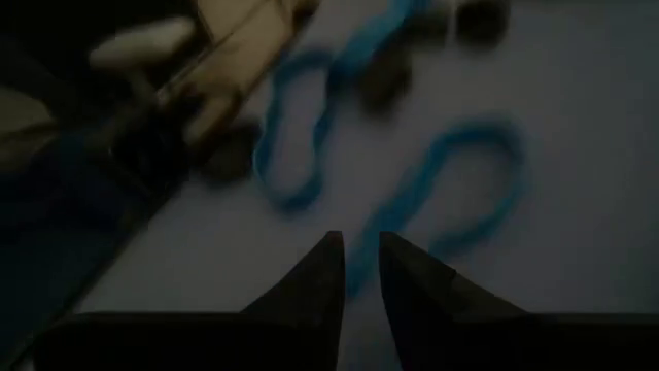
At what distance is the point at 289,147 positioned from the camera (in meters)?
0.220

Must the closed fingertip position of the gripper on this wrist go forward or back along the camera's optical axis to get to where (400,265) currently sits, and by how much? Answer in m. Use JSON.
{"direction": "back", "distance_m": 0.027}

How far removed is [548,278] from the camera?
135 millimetres

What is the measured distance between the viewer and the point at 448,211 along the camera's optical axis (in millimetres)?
166

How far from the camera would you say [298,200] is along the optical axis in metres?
0.187

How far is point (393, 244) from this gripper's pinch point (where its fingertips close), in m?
0.018

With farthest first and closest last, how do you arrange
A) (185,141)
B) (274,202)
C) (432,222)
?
1. (185,141)
2. (274,202)
3. (432,222)

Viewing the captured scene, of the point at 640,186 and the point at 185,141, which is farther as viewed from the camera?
the point at 185,141

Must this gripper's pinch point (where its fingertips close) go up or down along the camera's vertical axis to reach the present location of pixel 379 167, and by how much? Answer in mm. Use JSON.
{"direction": "up", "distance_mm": 30}

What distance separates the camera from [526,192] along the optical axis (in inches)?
6.41

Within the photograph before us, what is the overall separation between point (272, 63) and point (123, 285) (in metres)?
0.215

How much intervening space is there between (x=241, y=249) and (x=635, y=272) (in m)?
0.174

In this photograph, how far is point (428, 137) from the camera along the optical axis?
202 millimetres

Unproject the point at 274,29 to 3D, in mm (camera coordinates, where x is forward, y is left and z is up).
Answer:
(350, 61, 165)

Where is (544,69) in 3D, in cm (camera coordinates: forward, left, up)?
(21.8, -13.9, 7.7)

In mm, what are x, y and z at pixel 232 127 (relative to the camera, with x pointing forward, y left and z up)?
(250, 75, 45)

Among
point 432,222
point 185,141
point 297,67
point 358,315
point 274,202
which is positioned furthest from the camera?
point 297,67

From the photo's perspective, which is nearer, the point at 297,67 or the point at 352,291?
the point at 352,291

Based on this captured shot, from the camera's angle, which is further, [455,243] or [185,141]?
[185,141]

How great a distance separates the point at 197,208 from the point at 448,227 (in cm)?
14.6

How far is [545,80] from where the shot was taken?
8.29 inches

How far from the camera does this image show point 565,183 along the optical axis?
161mm

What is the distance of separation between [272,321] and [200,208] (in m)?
0.186

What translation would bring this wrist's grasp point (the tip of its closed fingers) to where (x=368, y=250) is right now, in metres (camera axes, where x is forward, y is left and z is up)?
(0.052, -0.007, -0.012)

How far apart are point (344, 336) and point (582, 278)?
98 millimetres

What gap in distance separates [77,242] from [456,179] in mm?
230

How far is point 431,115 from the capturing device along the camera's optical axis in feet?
0.699
